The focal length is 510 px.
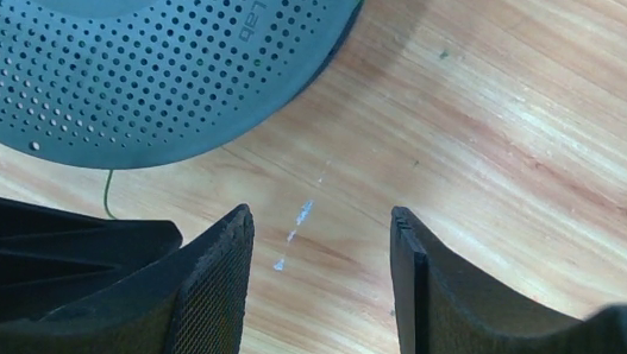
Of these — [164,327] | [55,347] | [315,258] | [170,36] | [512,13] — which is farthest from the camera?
[315,258]

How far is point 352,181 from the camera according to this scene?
25.7cm

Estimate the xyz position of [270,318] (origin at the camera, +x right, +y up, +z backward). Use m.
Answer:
(-0.023, -0.076, -0.281)

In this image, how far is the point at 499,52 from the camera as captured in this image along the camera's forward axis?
23.4 centimetres

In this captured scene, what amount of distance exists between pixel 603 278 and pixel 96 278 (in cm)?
23.6

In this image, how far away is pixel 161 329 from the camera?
76 mm

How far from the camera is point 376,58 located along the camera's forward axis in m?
0.241

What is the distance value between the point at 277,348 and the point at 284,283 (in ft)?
0.128

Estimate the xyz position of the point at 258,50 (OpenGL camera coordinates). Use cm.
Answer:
(-1.9, 4.5, -18.0)

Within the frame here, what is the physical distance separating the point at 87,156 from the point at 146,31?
0.173 ft

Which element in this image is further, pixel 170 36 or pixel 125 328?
pixel 170 36

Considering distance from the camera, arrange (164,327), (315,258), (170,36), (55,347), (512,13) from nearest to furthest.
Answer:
(55,347) → (164,327) → (170,36) → (512,13) → (315,258)

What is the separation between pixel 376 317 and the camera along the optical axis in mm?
275

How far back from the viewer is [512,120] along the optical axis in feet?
0.791

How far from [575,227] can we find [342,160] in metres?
0.122

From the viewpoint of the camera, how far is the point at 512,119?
0.790 ft

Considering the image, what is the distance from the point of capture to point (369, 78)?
0.243 m

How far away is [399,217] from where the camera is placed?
138 mm

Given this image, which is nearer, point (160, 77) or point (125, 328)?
point (125, 328)

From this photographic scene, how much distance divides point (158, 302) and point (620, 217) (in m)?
0.243

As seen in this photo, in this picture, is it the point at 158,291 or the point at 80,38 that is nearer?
the point at 158,291

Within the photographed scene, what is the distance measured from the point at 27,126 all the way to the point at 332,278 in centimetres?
15.7

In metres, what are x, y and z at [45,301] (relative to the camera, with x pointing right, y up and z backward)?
(-0.080, -0.037, -0.159)
